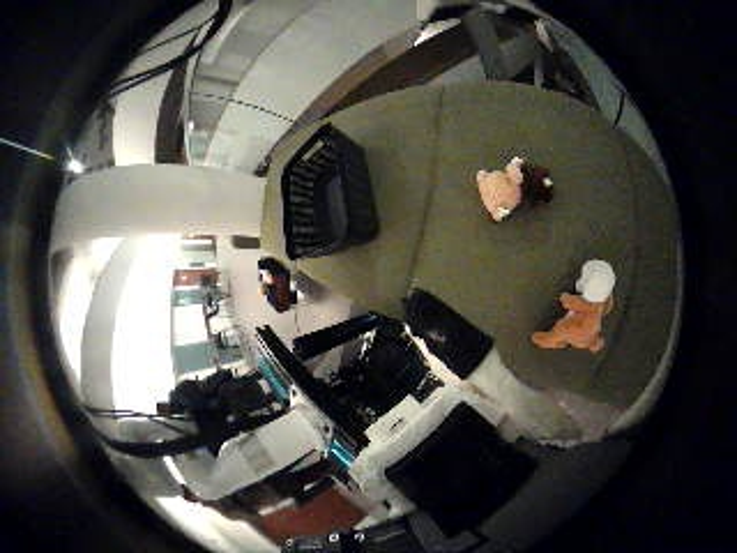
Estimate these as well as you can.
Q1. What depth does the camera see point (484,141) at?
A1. About 28.6 centimeters

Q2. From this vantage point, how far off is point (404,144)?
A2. About 41.5 centimeters

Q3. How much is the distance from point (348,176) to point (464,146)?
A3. About 29.5 centimeters

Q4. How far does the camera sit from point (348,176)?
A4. About 39.6 centimeters

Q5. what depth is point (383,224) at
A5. About 48.1 centimeters

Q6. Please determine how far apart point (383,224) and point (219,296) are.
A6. About 675.7 centimeters

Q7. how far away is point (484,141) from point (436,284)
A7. About 36.9 centimeters

